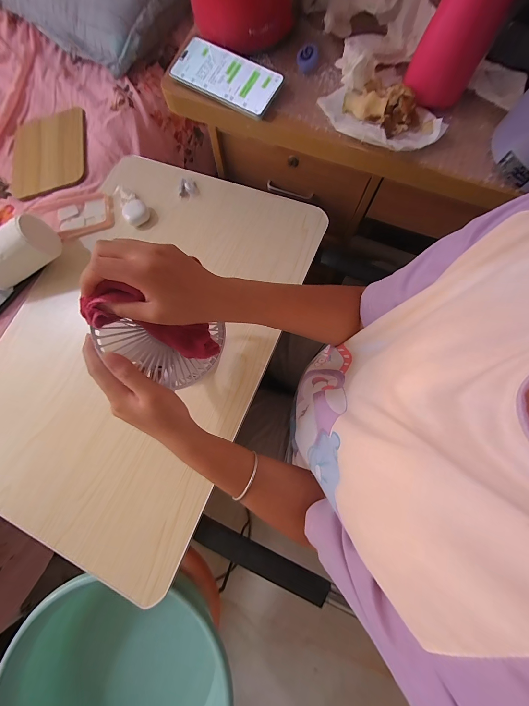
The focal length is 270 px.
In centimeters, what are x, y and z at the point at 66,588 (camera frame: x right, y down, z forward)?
(-31.3, 37.1, 42.7)

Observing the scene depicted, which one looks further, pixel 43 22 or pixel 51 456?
pixel 43 22

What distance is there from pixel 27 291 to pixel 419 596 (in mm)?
711

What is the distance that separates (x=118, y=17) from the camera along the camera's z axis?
54.6 centimetres

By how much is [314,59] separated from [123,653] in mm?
1051

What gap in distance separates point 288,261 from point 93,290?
37.6cm

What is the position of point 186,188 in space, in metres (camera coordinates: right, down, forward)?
(-0.155, -0.326, 0.538)

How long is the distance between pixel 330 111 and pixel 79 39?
65.1 centimetres

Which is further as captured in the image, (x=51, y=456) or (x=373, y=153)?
(x=51, y=456)

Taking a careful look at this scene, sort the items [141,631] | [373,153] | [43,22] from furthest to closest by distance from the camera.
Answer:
1. [43,22]
2. [141,631]
3. [373,153]

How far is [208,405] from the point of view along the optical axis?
17.03 inches

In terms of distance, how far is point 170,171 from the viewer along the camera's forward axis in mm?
551

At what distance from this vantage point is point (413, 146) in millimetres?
368

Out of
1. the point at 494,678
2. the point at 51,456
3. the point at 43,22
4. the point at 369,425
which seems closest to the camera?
the point at 494,678

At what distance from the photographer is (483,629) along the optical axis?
0.490 ft

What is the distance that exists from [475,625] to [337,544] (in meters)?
0.146

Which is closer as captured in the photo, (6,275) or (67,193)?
(6,275)

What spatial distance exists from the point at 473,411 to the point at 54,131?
87.9 cm

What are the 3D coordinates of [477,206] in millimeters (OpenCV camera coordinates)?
(308, -211, 390)

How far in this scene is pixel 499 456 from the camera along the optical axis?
0.181 metres

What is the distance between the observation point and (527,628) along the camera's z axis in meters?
0.137

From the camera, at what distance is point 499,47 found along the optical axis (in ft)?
1.237

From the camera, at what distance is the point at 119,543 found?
39.6 cm
